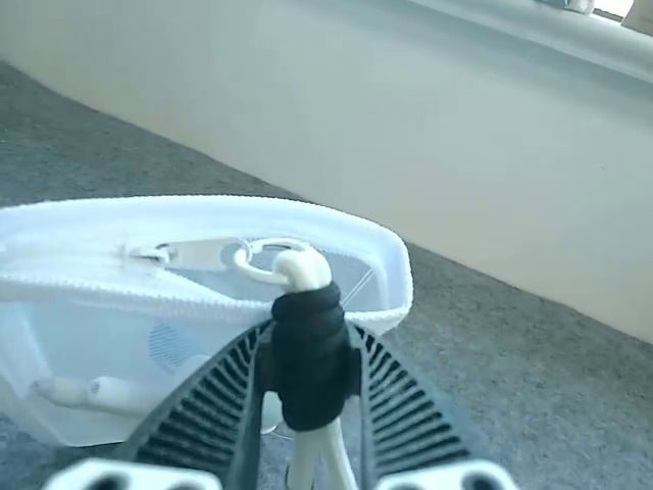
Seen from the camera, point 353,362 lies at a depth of 0.12 m.
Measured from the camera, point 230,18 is 0.50 m away.
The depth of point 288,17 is 0.48 m.
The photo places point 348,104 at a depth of 0.50 m.
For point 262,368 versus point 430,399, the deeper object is point 262,368.
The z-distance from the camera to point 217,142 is 0.58 m.
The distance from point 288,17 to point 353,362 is 0.45 m.
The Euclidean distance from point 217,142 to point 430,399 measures 0.54 m.
